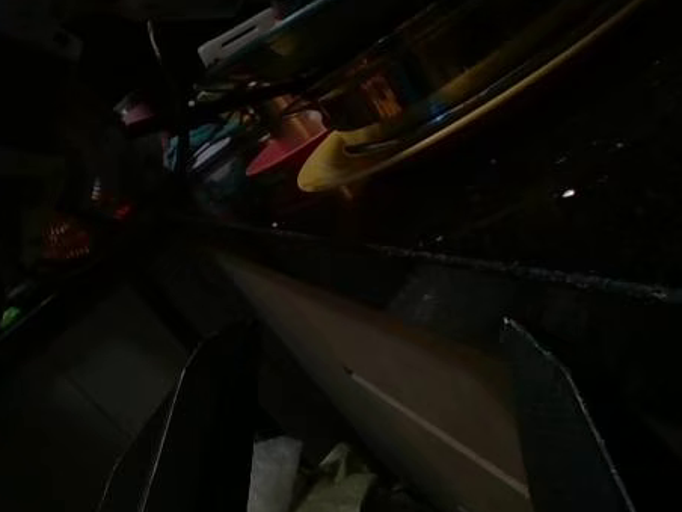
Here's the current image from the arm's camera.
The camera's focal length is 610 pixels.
Tell me which of the spot at (429,127) and the spot at (192,429) sits nearer to the lens.
=> The spot at (192,429)
Verify: the spot at (44,160) has smaller depth from the camera than the spot at (637,121). Answer yes or no.
=> No
what's the real distance the spot at (44,160) to the spot at (181,295)
=> 0.730 m
what is distance of the spot at (453,94) to the camera
=> 0.230 m
